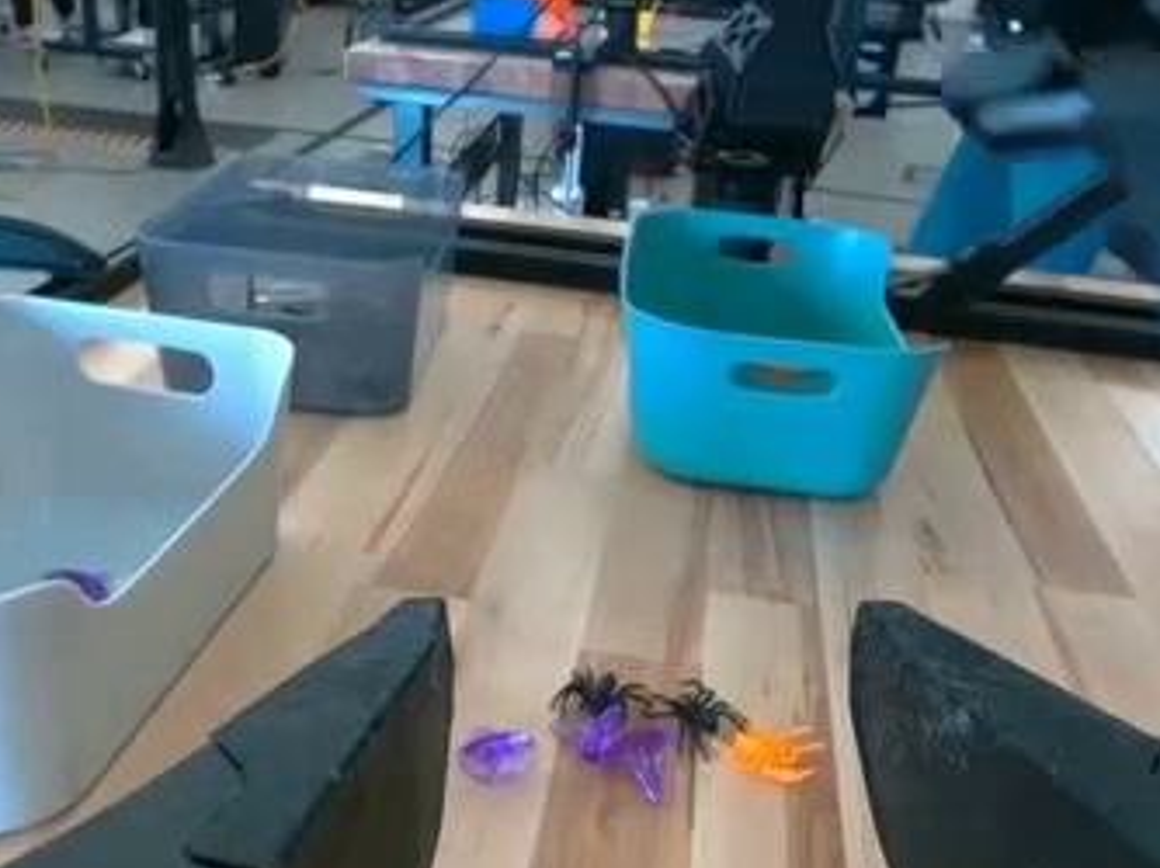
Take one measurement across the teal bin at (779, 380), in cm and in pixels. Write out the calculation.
Real size ≈ 12.7 cm
Edge pixels: (632, 337), (932, 372)
Size in pixels = √((932 - 632)² + (372 - 337)²) = 302 px
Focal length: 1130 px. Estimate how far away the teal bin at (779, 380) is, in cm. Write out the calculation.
Distance from the camera = focal length × real size / size in pixels = 1130 × 12.7 / 302 = 47.5 cm
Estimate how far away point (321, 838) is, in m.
0.07
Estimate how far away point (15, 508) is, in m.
0.45
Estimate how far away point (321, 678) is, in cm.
8.5
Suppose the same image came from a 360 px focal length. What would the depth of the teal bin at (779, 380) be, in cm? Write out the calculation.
Distance from the camera = focal length × real size / size in pixels = 360 × 12.7 / 302 = 15.1 cm
